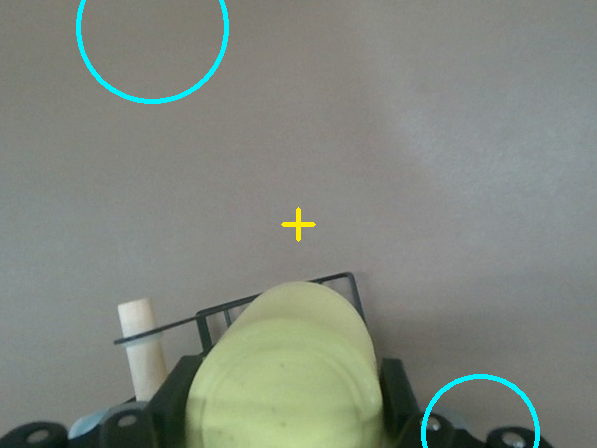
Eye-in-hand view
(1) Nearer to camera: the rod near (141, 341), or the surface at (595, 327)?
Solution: The rod near (141, 341)
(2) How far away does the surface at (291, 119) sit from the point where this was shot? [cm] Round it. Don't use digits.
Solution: Thirty-five centimetres
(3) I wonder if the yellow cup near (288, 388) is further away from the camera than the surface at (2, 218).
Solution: No
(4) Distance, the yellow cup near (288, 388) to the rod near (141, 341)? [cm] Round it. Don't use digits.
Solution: Eight centimetres
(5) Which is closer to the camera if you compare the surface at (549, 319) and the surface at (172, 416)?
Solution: The surface at (172, 416)
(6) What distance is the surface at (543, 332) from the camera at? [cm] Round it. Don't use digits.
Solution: Twenty-nine centimetres
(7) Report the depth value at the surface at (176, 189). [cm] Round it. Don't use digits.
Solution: Thirty-eight centimetres
